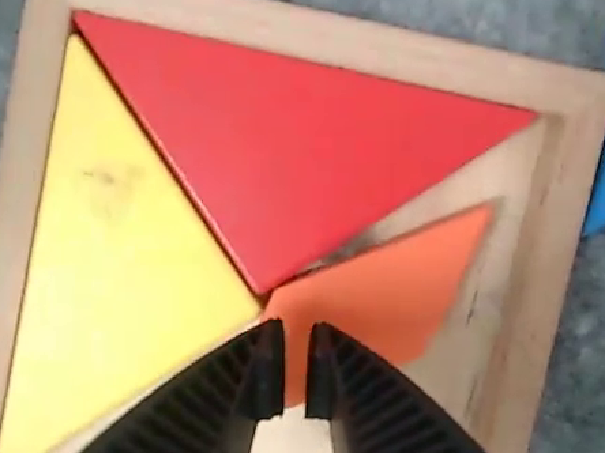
Seen from the camera, the smaller orange triangle located at x=387, y=291 lies at a depth of one hundred thirty-one millimetres.
Seen from the camera, pixel x=181, y=85 lies at a depth of one hundred twenty-nine millimetres.
Seen from the camera, the big yellow triangle located at x=109, y=271 lies at a depth of one hundred thirty-two millimetres.
Seen from the camera, the big red triangle located at x=286, y=136 lies at a depth of one hundred twenty-nine millimetres.
Seen from the camera, pixel x=545, y=192 lies at a depth of one hundred twenty-nine millimetres.
Seen from the camera, pixel x=360, y=313 lies at a depth of one hundred thirty-two millimetres.
Pixel x=498, y=25 lies at roughly one hundred thirty-six millimetres from the camera.
The distance separating the smaller orange triangle located at x=387, y=291 and the big red triangle located at x=286, y=136 is roughly thirty-nine millimetres.
